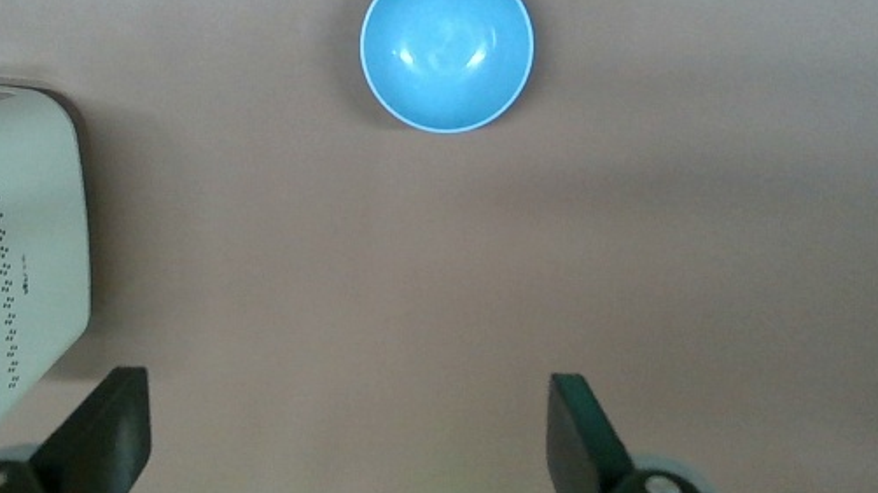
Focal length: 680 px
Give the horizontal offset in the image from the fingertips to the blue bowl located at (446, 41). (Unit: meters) 0.056 m right
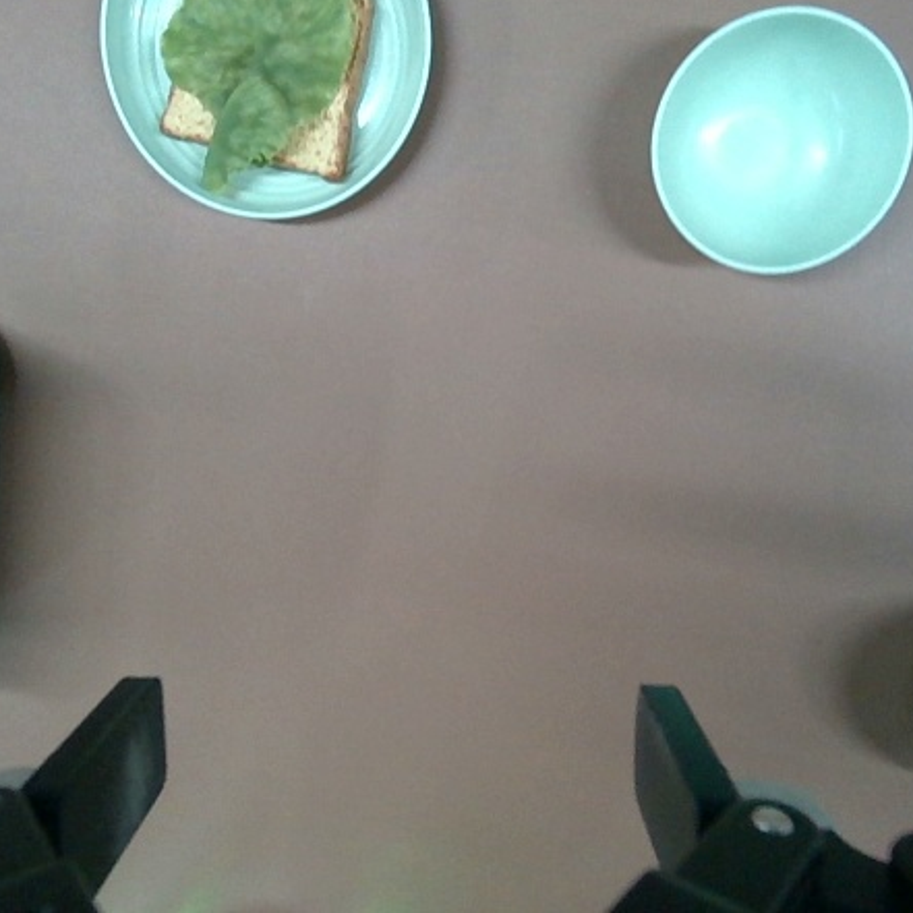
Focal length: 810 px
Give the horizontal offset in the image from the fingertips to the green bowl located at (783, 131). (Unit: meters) 0.202 m right
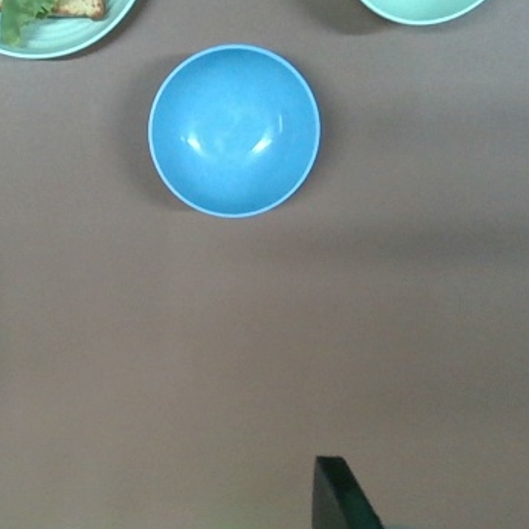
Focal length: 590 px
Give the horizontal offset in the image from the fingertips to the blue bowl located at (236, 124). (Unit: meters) 0.059 m right
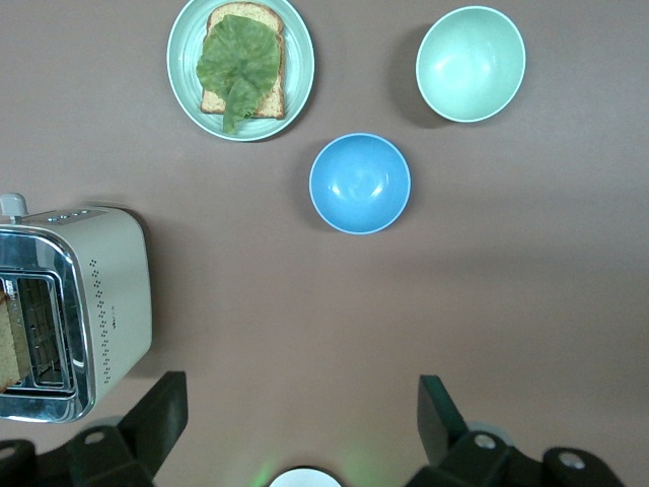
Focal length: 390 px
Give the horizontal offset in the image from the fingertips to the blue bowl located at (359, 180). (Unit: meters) 0.055 m right
